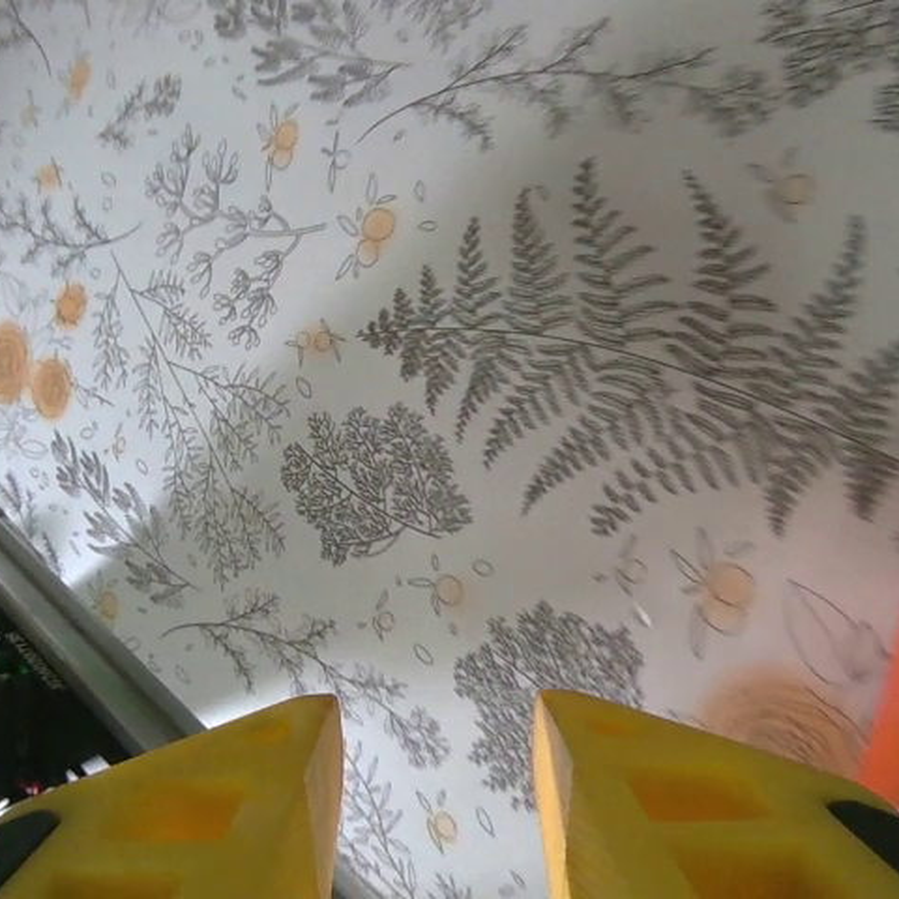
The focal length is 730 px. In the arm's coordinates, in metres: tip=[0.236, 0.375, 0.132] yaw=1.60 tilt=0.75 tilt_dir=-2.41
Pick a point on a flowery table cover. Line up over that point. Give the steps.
Flowery table cover: at (574, 373)
Where the gripper would land: (664, 620)
Error right in the picture ≈ -0.021 m
Error up in the picture ≈ 0.069 m
Picture right, in the arm's axes = (cos(yaw), sin(yaw)) = (cos(1.60), sin(1.60)) = (-0.029, 1.000)
Picture up, in the arm's axes = (-sin(yaw), cos(yaw)) = (-1.000, -0.029)
Move = error right × picture right + error up × picture up = -0.021 × (-0.029, 1.000) + 0.069 × (-1.000, -0.029) = (-0.068, -0.023) m
New position = tip + move = (0.236, 0.375) + (-0.068, -0.023) = (0.168, 0.352) m
Length of the move = √((-0.068)² + (-0.023)²) = 0.072 m
Lined up to begin with (within 0.02 m)? 0.072 ≥ 0.02, so no
